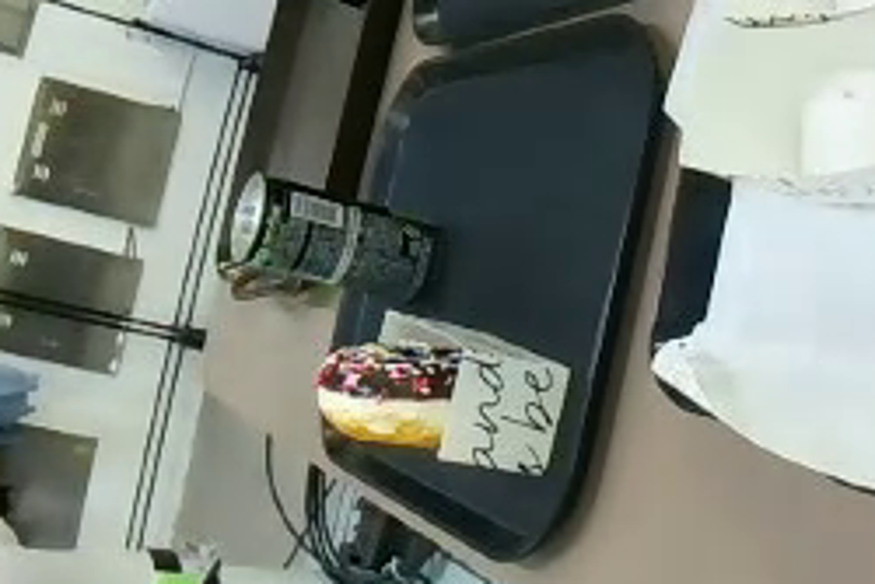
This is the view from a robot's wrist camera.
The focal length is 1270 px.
**Question:** Estimate the physical length of the can from the picture. (in centimetres) No need to be exact.
**Answer:** About 12 centimetres

**Question:** Tell me the distance between the camera and the can. (in centimetres) No need to be exact.
**Answer:** About 70 centimetres

